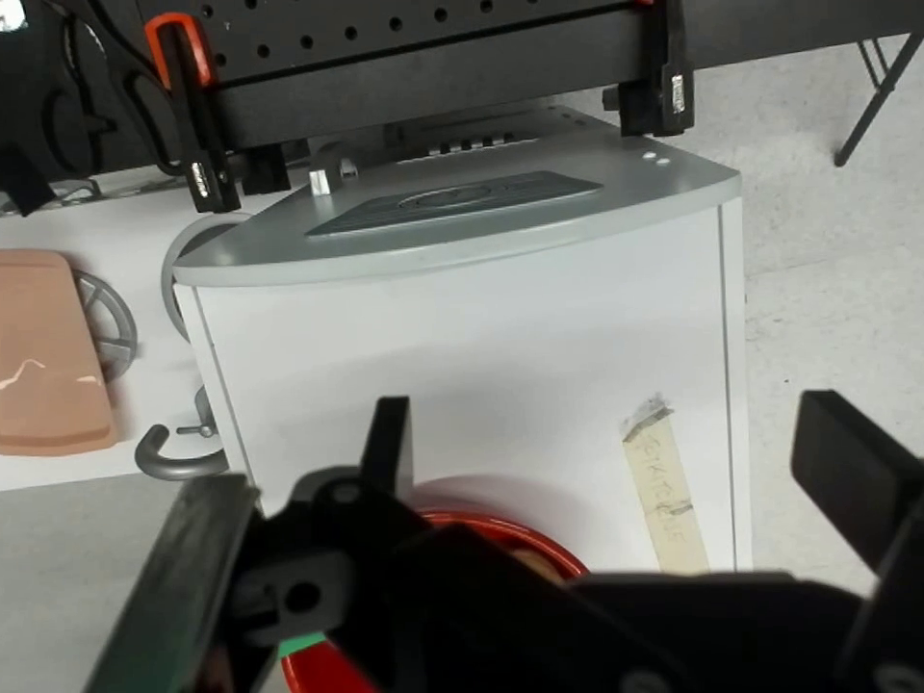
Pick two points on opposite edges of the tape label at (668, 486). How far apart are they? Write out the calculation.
True size ≈ 2.4 cm
Endpoints: (637, 494), (686, 482)
Apparent size = √((686 − 637)² + (494 − 482)²) = 50 px
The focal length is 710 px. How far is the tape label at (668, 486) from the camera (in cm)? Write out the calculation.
Depth = focal length × true size ÷ apparent size = 710 × 2.4 ÷ 50 = 34.1 cm
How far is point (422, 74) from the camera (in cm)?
40.3
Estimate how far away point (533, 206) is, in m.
0.296
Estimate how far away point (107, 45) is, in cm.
40.3
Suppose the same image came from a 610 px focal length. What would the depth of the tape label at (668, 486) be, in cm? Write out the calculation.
Depth = focal length × true size ÷ apparent size = 610 × 2.4 ÷ 50 = 29.3 cm
